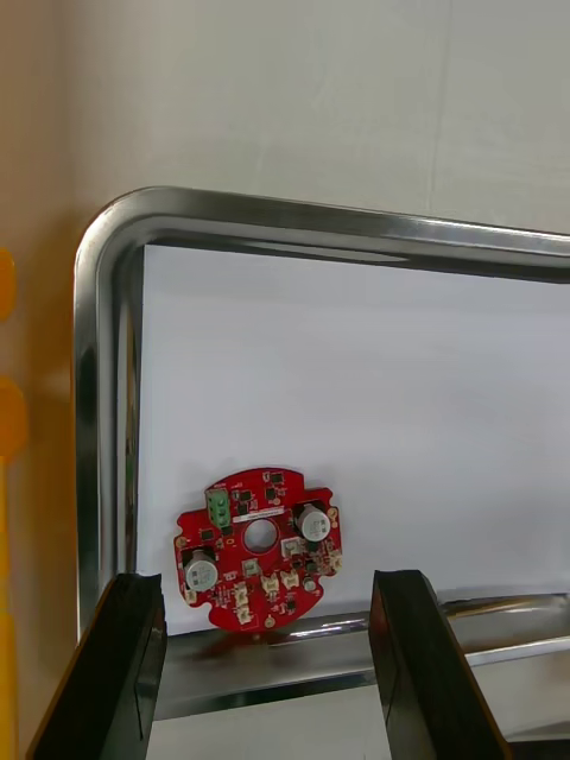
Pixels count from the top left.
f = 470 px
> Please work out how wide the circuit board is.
0.090 metres
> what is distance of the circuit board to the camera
0.255 metres
